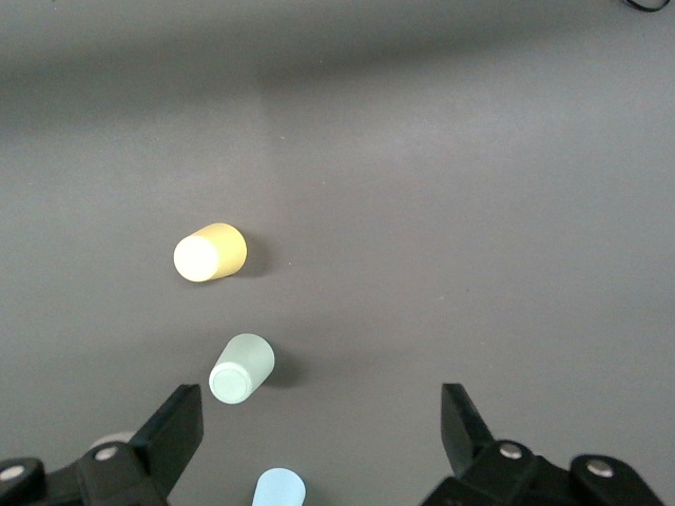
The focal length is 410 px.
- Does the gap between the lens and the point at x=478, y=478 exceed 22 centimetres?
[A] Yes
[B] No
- B
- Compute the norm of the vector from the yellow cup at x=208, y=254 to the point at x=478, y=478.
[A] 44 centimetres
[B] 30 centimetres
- A
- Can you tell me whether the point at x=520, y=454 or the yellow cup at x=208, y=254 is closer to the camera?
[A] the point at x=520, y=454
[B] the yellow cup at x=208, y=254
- A
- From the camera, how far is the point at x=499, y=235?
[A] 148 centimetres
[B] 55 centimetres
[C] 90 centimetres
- B
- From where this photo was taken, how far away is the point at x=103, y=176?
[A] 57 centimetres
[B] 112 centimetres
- A
